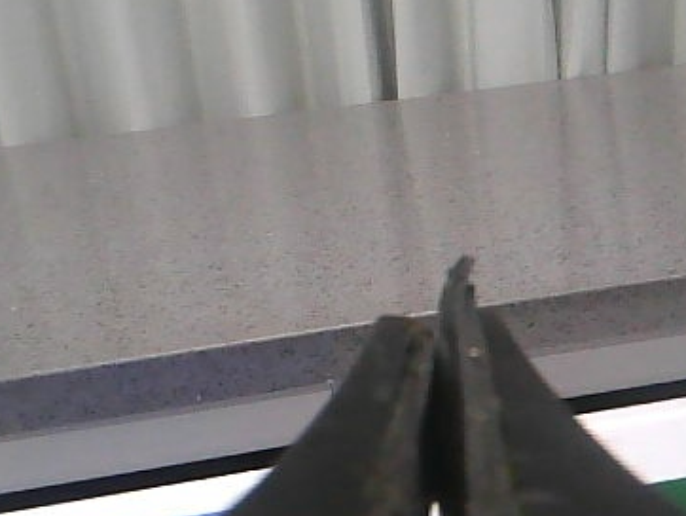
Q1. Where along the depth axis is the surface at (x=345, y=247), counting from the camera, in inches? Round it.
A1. 30 in.

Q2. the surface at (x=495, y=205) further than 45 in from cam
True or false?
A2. False.

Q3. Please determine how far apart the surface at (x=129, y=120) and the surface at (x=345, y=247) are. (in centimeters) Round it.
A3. 55 cm.

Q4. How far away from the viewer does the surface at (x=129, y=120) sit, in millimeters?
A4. 1207 mm.

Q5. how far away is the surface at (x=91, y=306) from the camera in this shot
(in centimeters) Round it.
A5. 71 cm.

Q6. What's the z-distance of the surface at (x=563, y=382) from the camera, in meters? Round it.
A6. 0.65 m.

